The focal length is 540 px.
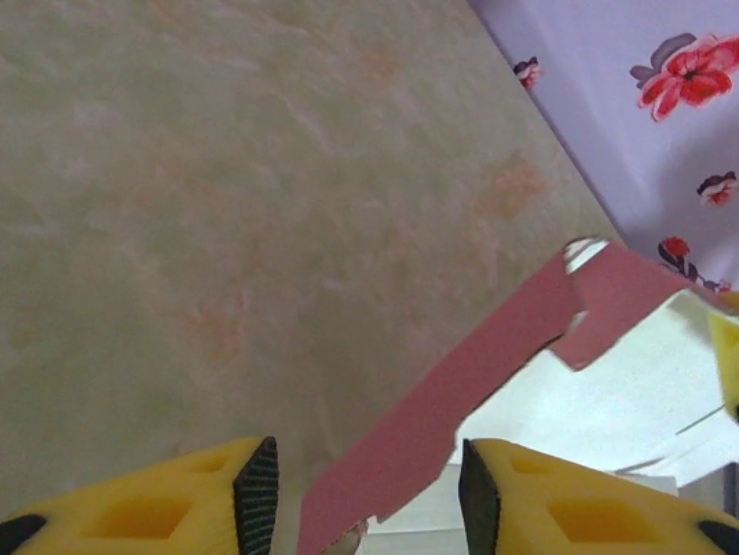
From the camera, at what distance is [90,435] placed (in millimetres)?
161

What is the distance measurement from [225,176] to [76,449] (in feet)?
0.424

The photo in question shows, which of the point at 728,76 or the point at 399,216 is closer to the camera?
the point at 399,216

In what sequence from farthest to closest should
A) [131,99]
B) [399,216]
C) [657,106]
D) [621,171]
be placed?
[621,171], [657,106], [399,216], [131,99]

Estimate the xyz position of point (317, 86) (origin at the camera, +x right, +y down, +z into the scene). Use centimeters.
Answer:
(-3.2, -11.6, 32.4)

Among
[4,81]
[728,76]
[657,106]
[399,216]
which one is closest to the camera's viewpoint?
[4,81]

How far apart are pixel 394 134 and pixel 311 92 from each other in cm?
6.9

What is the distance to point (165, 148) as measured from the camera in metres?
0.225

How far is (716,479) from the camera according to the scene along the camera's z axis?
492 millimetres

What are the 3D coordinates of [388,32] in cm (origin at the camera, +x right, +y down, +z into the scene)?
(1.5, -19.7, 42.7)

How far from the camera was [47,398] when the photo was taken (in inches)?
6.17

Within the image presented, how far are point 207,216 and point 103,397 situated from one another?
0.086 meters

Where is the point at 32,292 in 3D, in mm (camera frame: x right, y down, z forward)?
(-105, 5, 166)

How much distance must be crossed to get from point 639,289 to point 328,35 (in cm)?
29.0

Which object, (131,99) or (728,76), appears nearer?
(131,99)

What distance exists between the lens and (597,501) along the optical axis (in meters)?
0.070

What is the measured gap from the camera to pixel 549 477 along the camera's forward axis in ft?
0.245

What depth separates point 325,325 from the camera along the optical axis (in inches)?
9.66

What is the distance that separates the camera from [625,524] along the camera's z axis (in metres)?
0.068

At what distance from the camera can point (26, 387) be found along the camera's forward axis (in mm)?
154

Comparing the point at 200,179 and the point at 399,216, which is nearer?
the point at 200,179

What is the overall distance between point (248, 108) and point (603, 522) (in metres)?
0.251

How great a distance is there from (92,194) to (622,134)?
2.140 feet
